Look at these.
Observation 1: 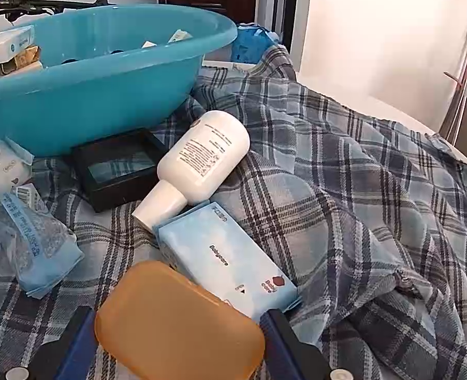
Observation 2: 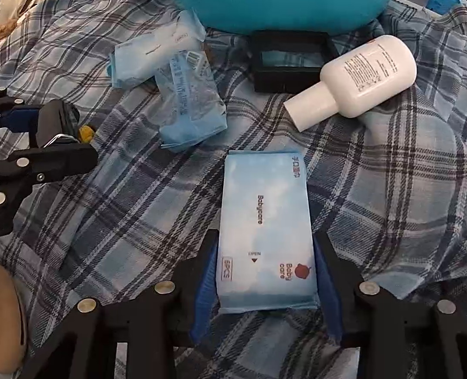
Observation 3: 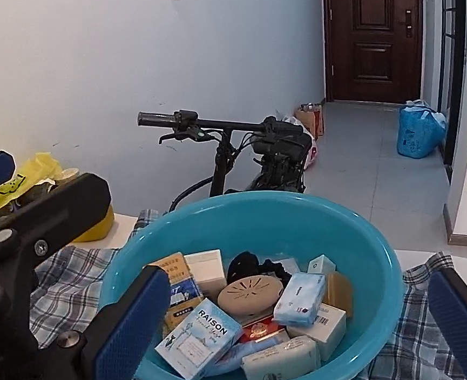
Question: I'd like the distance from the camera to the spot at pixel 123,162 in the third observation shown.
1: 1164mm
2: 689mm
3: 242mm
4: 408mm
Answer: 1

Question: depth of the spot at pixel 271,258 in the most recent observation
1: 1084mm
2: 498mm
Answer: 2

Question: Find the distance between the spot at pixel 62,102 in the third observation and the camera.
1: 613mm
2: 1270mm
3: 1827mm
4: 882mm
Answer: 4

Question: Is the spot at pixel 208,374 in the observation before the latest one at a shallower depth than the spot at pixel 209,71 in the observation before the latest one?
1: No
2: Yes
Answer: 2

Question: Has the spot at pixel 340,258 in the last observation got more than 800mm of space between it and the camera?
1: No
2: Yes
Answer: 1

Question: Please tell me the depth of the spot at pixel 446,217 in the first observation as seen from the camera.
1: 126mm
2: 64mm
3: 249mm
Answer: 3

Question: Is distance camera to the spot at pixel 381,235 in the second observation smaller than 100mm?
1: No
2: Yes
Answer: 1

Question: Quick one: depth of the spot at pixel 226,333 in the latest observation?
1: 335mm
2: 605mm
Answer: 1

